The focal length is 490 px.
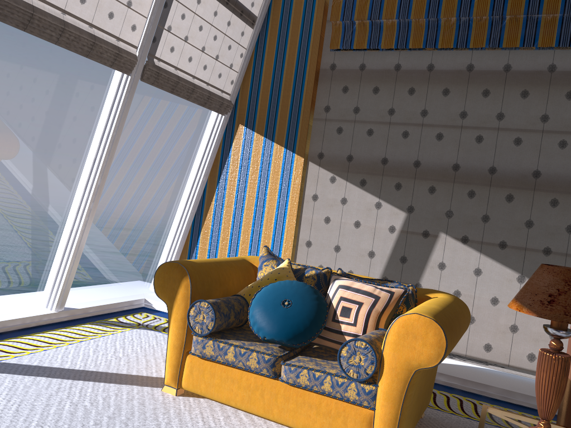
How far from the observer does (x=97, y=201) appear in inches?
166

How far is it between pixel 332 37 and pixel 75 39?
2.46 m

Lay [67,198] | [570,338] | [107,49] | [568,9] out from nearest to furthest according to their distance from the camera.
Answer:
1. [570,338]
2. [107,49]
3. [568,9]
4. [67,198]

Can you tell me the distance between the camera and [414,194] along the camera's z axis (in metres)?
4.61

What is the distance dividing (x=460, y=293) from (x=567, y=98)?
187 centimetres

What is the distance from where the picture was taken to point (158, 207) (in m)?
29.5

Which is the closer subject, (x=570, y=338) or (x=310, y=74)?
(x=570, y=338)

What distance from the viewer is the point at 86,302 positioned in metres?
4.75

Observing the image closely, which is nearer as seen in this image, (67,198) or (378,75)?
(378,75)

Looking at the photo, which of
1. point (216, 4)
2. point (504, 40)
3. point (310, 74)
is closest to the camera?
point (504, 40)

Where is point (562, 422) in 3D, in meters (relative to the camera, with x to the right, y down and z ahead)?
(1.41, 1.07, 2.61)

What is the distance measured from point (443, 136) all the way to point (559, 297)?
2.69 metres

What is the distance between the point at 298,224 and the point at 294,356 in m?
2.33

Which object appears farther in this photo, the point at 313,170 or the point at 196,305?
the point at 313,170

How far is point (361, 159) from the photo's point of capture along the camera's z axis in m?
4.83

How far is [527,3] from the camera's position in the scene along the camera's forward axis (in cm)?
413

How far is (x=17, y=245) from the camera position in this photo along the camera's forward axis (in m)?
24.7

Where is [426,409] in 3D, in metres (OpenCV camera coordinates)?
(0.90, 1.31, 3.40)

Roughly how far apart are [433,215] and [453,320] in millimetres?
1991

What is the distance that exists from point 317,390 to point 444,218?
240 centimetres

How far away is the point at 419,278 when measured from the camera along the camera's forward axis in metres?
4.56

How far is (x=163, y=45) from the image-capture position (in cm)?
424

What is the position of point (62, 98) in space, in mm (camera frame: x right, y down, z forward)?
(-11881, -6127, 25170)
